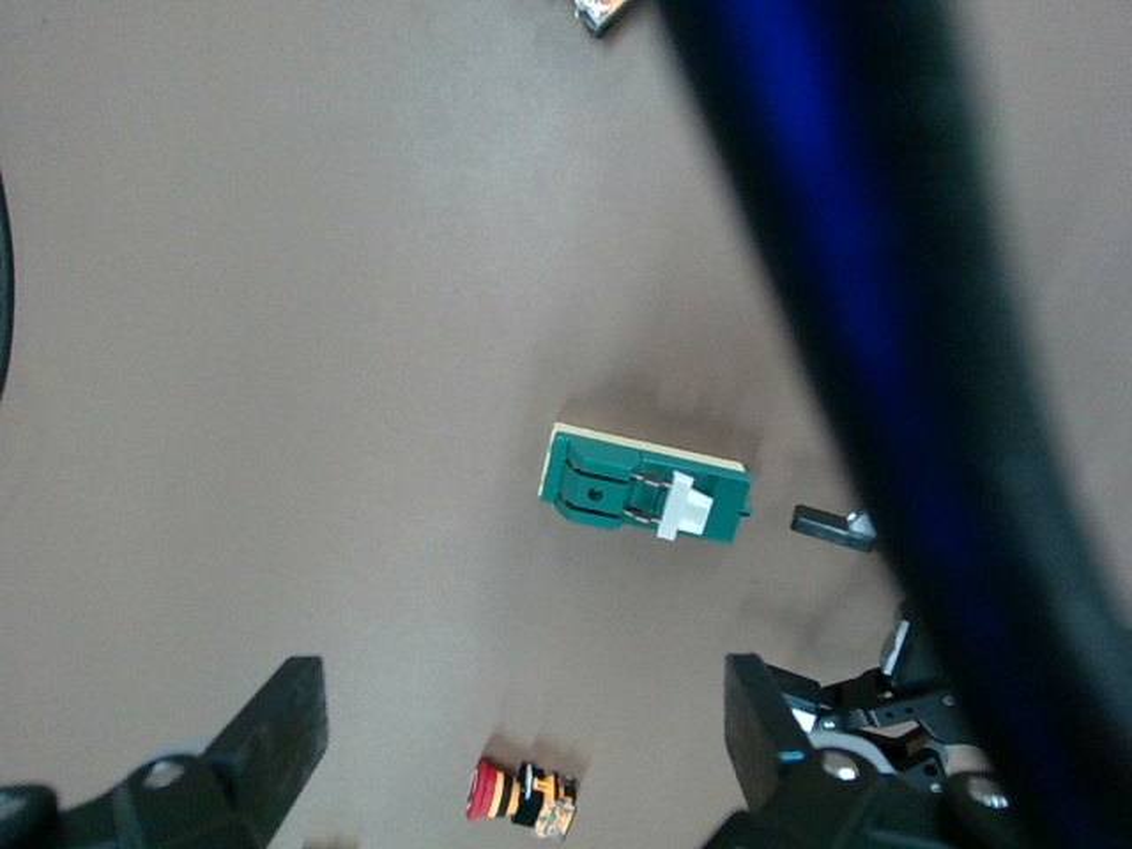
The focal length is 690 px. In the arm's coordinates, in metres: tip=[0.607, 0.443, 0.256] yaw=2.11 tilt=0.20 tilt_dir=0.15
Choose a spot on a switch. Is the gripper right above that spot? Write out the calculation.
Switch: pixel (641, 490)
Where the gripper would land: (580, 397)
Error right in the picture ≈ 0.036 m
Error up in the picture ≈ -0.047 m
Picture right, in the arm's axes = (cos(yaw), sin(yaw)) = (cos(2.11), sin(2.11)) = (-0.513, 0.858)
Picture up, in the arm's axes = (-sin(yaw), cos(yaw)) = (-0.858, -0.513)
Move = error right * picture right + error up * picture up = 0.036 * (-0.513, 0.858) + (-0.047) * (-0.858, -0.513) = (0.022, 0.055) m
Goal = tip + move = (0.607, 0.443) + (0.022, 0.055) = (0.629, 0.498) m
Distance to move = sqrt(0.022^2 + 0.055^2) = 0.059 m
Lined up (within 0.02 m)? 0.059 >= 0.02, so no
